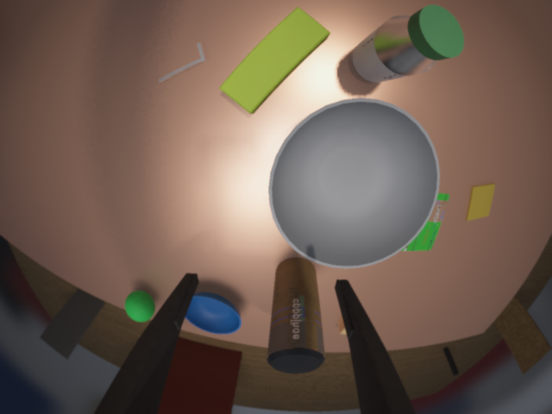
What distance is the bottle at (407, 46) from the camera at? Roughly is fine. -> The image puts the bottle at (407, 46) at a depth of 3 inches.
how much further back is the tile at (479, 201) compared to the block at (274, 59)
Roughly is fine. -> The tile at (479, 201) is farther from the camera than the block at (274, 59) by 2 inches.
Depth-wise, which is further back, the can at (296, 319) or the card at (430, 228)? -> Measured from the camera, the farther of the can at (296, 319) and the card at (430, 228) is the card.
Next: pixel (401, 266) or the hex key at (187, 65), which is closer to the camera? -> Between pixel (401, 266) and the hex key at (187, 65), the one that comes first in depth is the hex key at (187, 65).
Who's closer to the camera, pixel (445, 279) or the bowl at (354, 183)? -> Comparing pixel (445, 279) and the bowl at (354, 183), the smaller distance from the camera belongs to the bowl at (354, 183).
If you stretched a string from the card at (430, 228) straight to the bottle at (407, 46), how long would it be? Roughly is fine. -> The direct distance between the card at (430, 228) and the bottle at (407, 46) works out to 9 inches.
